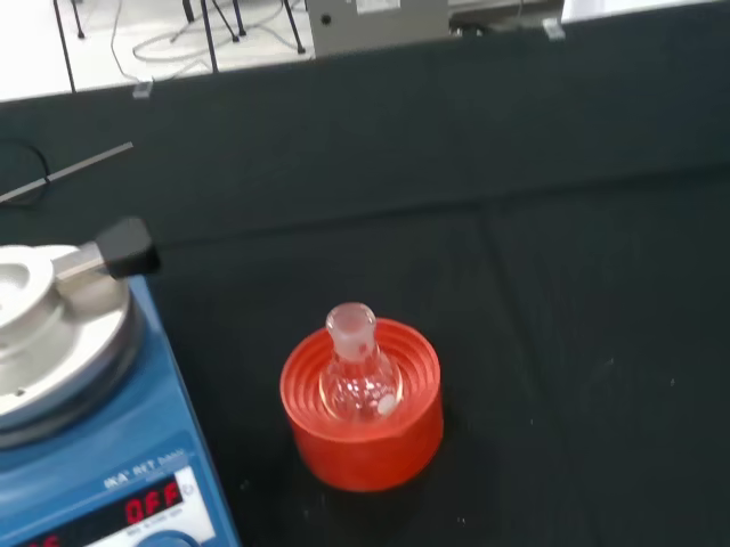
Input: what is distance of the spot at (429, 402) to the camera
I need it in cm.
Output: About 38.9 centimetres from the camera.
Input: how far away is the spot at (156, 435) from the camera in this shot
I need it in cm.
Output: 38.1 centimetres or so.
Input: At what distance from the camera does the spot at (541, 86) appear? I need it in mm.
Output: Estimated at 742 millimetres.
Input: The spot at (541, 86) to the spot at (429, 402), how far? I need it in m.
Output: About 0.470 metres apart.
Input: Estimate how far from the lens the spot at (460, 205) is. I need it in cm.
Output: It's 60.1 centimetres away.
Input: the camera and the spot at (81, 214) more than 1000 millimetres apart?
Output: no
